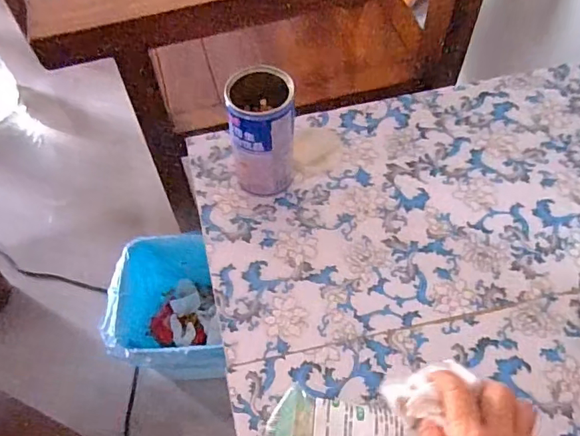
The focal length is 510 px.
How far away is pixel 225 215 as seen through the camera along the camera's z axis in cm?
55.2

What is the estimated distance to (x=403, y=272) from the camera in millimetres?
508

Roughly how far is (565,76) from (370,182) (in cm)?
30.4

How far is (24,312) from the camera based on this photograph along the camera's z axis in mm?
1112

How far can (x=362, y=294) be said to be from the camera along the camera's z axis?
19.48 inches

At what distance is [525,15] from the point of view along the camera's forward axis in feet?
2.943

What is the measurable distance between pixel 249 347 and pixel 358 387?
106 mm

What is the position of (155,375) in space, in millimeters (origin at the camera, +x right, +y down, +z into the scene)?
(-278, 326, 1006)

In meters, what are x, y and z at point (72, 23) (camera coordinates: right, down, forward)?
(-0.250, -0.221, 0.596)

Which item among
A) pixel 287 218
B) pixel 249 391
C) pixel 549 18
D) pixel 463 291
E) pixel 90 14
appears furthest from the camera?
pixel 549 18

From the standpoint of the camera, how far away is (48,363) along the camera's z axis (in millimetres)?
1153

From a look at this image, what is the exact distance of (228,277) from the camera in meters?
0.507

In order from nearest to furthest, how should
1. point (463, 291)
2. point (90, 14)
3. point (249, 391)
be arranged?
point (249, 391) < point (463, 291) < point (90, 14)

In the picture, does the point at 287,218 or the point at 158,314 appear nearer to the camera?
the point at 287,218

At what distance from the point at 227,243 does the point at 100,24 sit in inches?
12.04

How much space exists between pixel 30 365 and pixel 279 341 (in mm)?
919

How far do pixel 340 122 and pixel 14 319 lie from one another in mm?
893

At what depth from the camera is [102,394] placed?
0.964m

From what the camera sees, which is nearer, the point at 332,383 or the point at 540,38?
the point at 332,383

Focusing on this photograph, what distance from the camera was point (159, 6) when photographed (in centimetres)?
64.3

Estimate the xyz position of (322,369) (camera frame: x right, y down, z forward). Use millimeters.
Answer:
(30, 139, 450)

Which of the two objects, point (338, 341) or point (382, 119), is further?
point (382, 119)

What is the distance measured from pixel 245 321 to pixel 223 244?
3.59 inches
